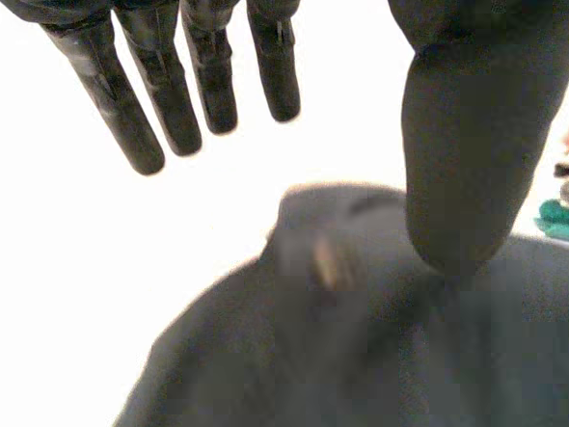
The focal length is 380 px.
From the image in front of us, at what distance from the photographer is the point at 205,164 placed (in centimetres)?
67.2

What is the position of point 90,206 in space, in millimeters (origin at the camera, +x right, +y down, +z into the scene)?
(-327, -11, 626)

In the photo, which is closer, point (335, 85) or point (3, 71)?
point (3, 71)

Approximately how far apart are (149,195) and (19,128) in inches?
8.56

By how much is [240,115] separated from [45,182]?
341 millimetres

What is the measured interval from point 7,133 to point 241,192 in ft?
1.254

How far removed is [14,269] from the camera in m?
0.608

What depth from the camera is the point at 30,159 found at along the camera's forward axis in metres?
0.588

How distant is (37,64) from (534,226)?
2.773 feet

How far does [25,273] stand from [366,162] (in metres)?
0.648

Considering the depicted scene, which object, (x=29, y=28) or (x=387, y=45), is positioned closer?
(x=29, y=28)

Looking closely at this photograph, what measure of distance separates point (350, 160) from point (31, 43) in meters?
0.570

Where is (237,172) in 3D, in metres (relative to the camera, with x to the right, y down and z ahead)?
(-0.086, -0.076, 0.692)

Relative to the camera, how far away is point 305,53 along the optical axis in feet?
2.268

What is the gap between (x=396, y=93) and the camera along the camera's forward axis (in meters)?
0.762

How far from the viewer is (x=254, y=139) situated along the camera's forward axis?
0.691 m

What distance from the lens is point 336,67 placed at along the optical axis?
2.341 ft

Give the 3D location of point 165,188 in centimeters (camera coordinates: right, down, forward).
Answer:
(-20.9, -4.4, 65.8)

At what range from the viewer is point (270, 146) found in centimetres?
70.2

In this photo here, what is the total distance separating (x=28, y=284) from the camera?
2.014 feet
